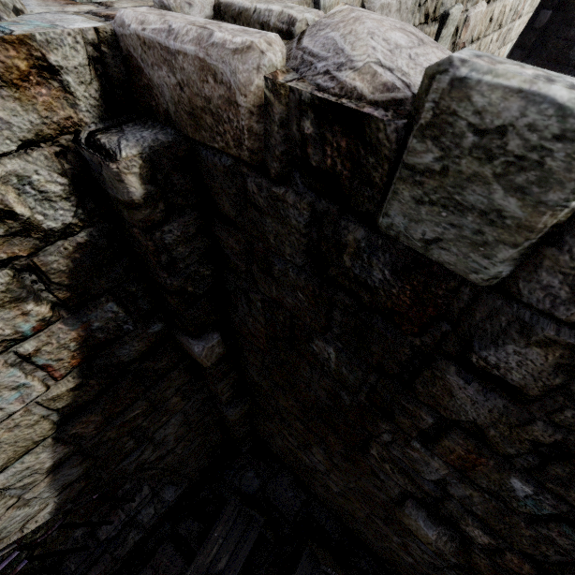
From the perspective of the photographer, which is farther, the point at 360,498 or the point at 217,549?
the point at 217,549

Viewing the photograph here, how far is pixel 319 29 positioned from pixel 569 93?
0.81 metres

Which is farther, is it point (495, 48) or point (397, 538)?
point (495, 48)

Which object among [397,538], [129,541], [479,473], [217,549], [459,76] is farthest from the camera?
[217,549]

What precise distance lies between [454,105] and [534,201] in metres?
0.27

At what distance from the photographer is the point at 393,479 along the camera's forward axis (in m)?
2.36

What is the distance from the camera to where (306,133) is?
3.11ft

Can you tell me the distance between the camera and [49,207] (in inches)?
51.8

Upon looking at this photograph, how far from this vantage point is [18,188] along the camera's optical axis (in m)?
1.20

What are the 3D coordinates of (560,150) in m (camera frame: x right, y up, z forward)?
(0.53, 0.26, 0.57)

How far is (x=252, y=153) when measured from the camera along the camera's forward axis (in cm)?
109

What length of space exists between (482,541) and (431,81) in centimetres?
276

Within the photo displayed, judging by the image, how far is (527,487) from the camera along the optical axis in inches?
53.6

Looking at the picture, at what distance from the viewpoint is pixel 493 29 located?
4693 mm

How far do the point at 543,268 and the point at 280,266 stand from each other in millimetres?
1038

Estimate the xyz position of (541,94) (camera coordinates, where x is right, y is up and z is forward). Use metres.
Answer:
(0.48, 0.37, 0.56)

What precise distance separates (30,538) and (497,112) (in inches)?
341

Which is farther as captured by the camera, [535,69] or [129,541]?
[129,541]

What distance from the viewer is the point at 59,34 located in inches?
41.6

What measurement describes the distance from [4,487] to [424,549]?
3.43 m

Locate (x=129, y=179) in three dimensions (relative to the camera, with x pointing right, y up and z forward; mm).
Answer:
(-638, 440, 1224)

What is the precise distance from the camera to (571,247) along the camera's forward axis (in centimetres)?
69

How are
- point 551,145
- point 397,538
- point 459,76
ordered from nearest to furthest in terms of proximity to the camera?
point 551,145
point 459,76
point 397,538
